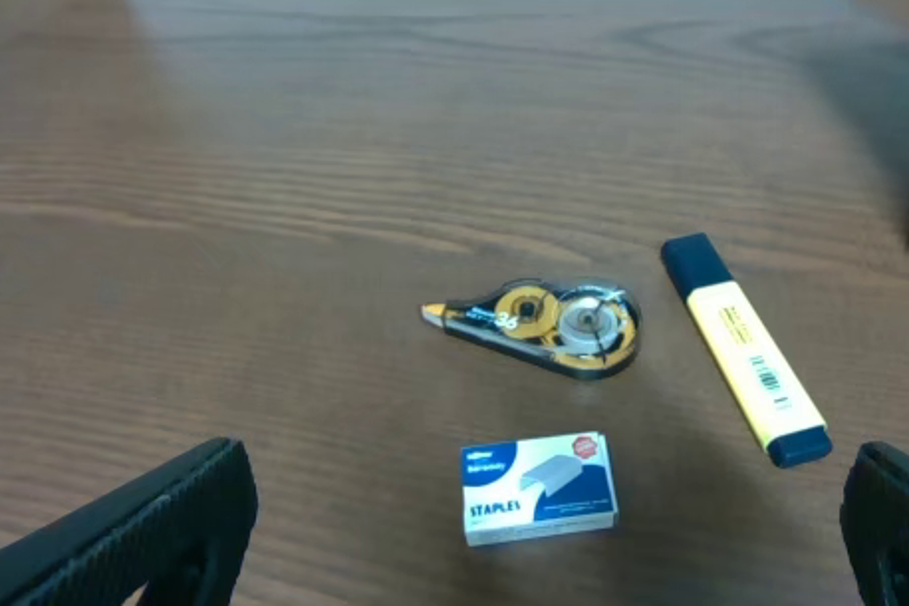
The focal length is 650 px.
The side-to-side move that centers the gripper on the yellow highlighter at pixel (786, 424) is 0.091 meters right.
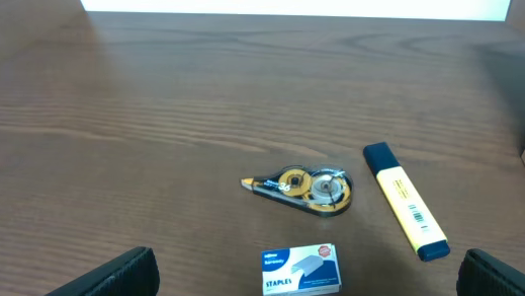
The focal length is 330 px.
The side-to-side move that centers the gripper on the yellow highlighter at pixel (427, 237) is 0.090 meters right.
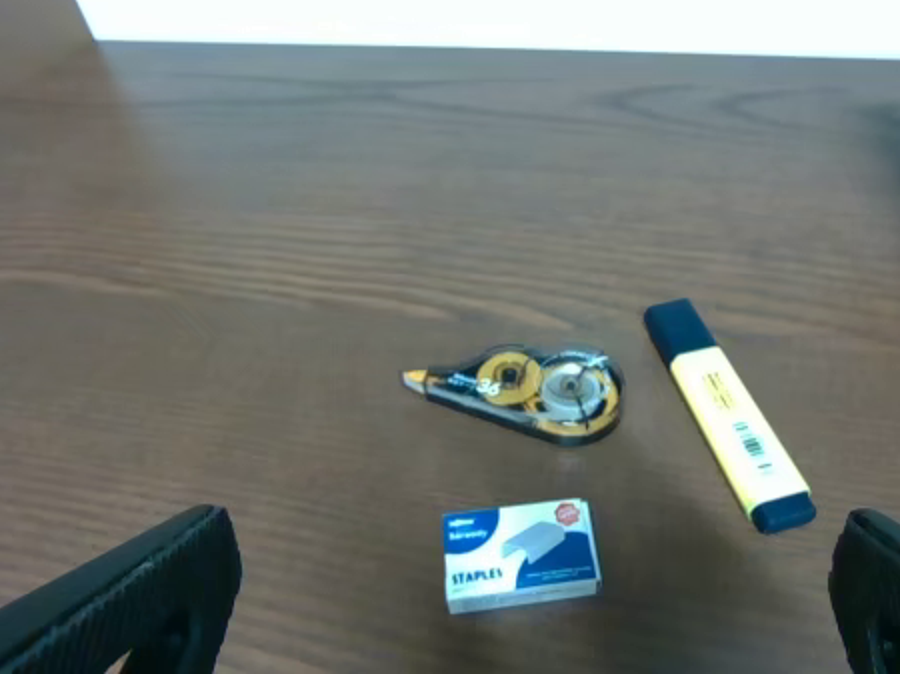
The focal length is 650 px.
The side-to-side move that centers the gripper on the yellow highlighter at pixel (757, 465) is 0.087 meters right.
